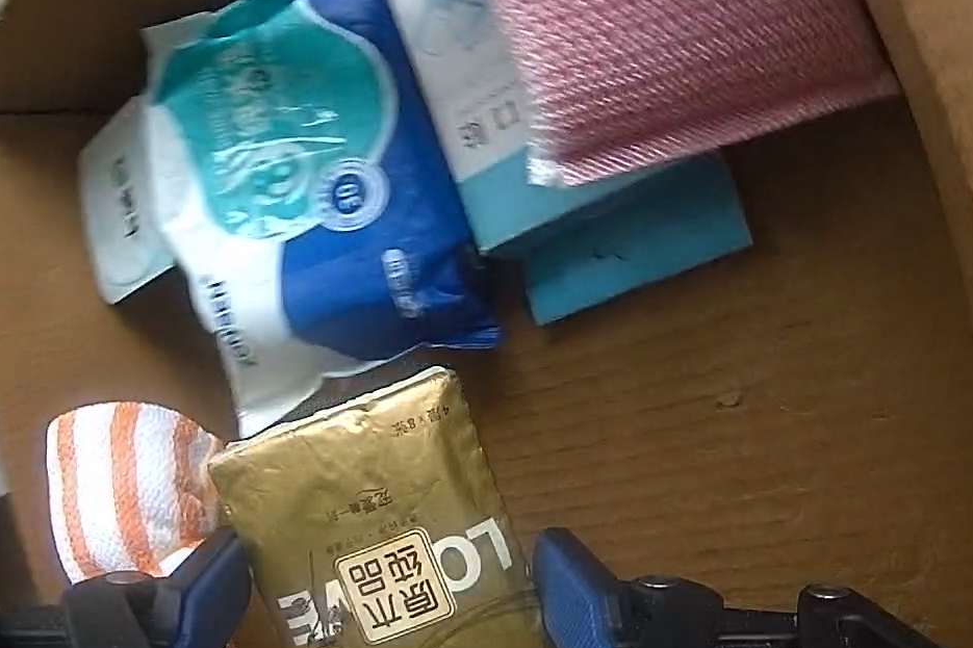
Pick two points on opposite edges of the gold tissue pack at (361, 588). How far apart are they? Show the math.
Real span ≈ 4.3 cm
Edge pixels: (274, 621), (510, 532)
Span in the image = √((510 − 274)² + (621 − 532)²) = 252 px
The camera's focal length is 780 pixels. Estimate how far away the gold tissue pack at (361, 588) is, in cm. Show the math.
Depth = focal length × real span / span in the image = 780 × 4.3 / 252 = 13.3 cm
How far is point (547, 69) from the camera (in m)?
0.14
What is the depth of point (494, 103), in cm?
18.6
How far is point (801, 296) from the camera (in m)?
0.16
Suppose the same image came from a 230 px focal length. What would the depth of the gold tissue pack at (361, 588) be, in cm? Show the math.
Depth = focal length × real span / span in the image = 230 × 4.3 / 252 = 3.9 cm
